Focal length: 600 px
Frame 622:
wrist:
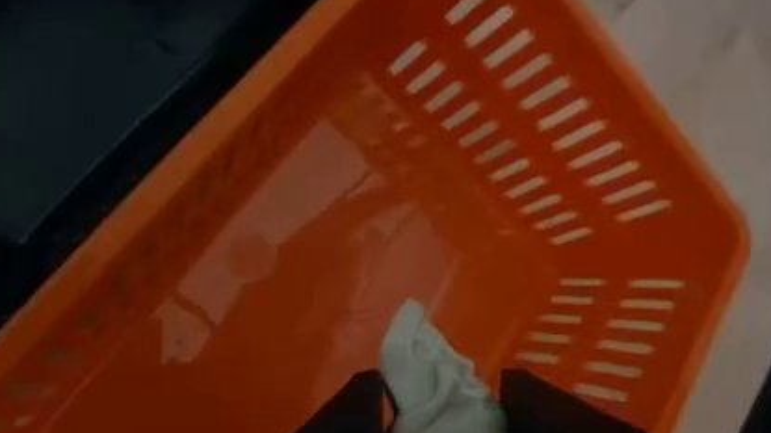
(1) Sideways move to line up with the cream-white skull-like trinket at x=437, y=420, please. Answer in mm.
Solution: 4 mm left
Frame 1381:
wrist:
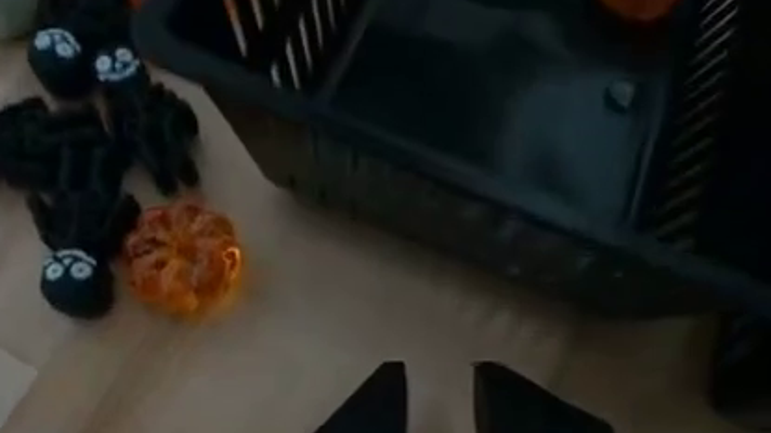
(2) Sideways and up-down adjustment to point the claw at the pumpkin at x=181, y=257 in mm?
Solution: 54 mm left, then 20 mm up
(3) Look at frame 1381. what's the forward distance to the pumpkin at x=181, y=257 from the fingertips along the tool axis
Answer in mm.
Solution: 20 mm
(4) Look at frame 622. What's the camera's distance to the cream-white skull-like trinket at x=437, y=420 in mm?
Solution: 93 mm
